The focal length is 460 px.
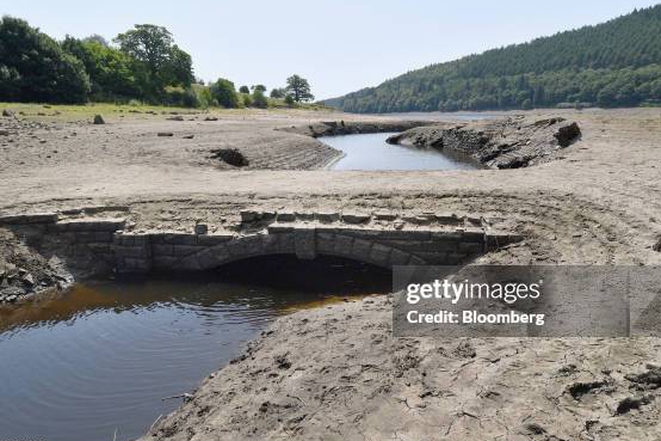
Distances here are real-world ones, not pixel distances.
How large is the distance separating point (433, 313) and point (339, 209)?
4671mm

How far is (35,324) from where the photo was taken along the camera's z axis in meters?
8.73

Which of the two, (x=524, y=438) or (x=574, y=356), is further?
(x=574, y=356)

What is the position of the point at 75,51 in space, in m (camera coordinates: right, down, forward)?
(-29.22, -19.29, 53.03)

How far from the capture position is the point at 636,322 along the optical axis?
203 inches

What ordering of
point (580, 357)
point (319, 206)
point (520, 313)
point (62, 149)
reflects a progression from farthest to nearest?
point (62, 149), point (319, 206), point (520, 313), point (580, 357)

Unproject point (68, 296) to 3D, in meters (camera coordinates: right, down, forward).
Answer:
(-5.58, 1.63, 9.86)

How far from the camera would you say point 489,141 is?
94.6 ft

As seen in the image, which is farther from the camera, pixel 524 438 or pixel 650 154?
pixel 650 154

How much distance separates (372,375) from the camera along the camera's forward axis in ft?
16.8

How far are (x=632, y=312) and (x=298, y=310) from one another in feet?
18.0

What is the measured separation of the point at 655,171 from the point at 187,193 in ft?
39.9

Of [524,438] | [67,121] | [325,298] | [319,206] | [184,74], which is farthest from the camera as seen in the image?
[184,74]

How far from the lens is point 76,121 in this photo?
27.4 metres

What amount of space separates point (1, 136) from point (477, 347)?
68.2ft

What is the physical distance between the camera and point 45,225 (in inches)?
433

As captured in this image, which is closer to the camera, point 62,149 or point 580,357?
point 580,357

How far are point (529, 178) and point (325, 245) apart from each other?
6.53m

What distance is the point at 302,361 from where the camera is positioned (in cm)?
595

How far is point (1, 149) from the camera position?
17.0m

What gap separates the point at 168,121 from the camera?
3212cm

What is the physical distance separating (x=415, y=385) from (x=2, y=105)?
36.2m

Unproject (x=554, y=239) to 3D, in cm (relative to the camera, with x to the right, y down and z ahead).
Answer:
(425, 36, 886)
